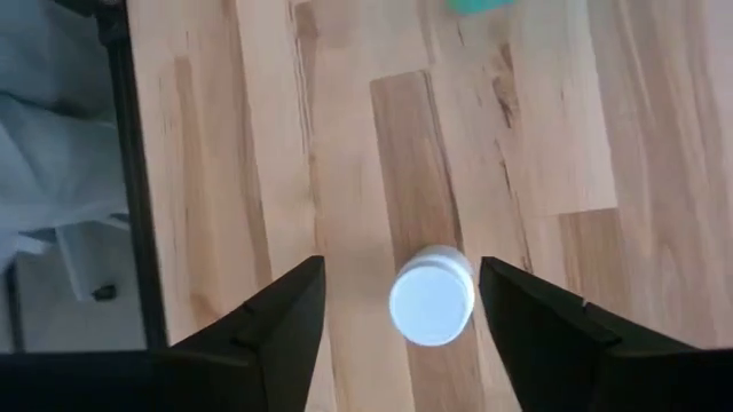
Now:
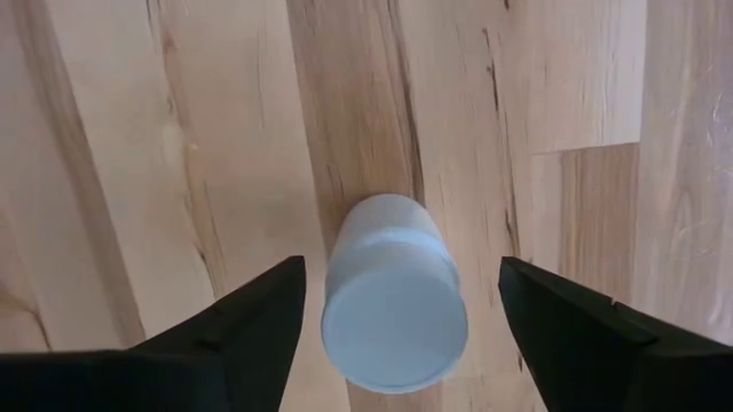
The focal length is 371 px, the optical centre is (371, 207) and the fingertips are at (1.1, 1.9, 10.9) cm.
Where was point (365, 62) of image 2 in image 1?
[423, 165]
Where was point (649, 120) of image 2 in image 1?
[622, 193]
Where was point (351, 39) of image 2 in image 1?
[414, 151]
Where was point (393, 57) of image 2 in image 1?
[439, 160]
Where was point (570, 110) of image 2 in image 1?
[562, 187]
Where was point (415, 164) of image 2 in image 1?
[456, 225]
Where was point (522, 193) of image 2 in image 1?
[533, 244]
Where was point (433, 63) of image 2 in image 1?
[464, 162]
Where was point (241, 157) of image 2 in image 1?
[347, 222]
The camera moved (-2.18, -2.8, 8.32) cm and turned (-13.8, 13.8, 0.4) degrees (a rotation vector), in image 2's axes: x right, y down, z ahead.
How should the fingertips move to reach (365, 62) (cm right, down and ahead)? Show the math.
In image 1: (423, 165)
Lens distortion: small
With the camera's turn undone = (423, 165) rotated by (13.8, -13.8, -0.4) degrees = (333, 70)
Shift in x = 333 - 365 = -32 px
Pixels from centre = 333 - 371 = -38 px
Depth = (focal length · move right - pixels from centre · move ahead) / shift = (371 · (-2.18) - (-38) · 8.32) / (-32) = (-808.78 - (-316.16)) / (-32) = -492.62 / (-32) = 15.4 cm
Right of the camera = (x - centre x) · depth / focal length = (365 - 371) · 15.4 / 371 = -0.2 cm
Down from the camera = (y - centre y) · depth / focal length = (62 - 207) · 15.4 / 371 = -6.0 cm
Offset = (right, down, depth) - fingertips = (-0.2, -6.0, 15.4) - (1.1, 1.9, 10.9) = (-1.3, -7.9, 4.5) cm
Between the fingers? no
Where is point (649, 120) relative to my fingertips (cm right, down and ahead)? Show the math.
In image 1: (622, 193)
Lens distortion: small
With the camera's turn undone = (622, 193) rotated by (13.8, -13.8, -0.4) degrees = (514, 106)
Shift in x = 514 - 649 = -135 px
Pixels from centre = 514 - 371 = 143 px
Depth = (focal length · move right - pixels from centre · move ahead) / shift = (371 · (-2.18) - 143 · 8.32) / (-135) = (-808.78 - 1189.76) / (-135) = -1998.54 / (-135) = 14.8 cm
Right of the camera = (x - centre x) · depth / focal length = (649 - 371) · 14.8 / 371 = 11.1 cm
Down from the camera = (y - centre y) · depth / focal length = (120 - 207) · 14.8 / 371 = -3.5 cm
Offset = (right, down, depth) - fingertips = (11.1, -3.5, 14.8) - (1.1, 1.9, 10.9) = (10.0, -5.4, 3.9) cm
Between the fingers? no
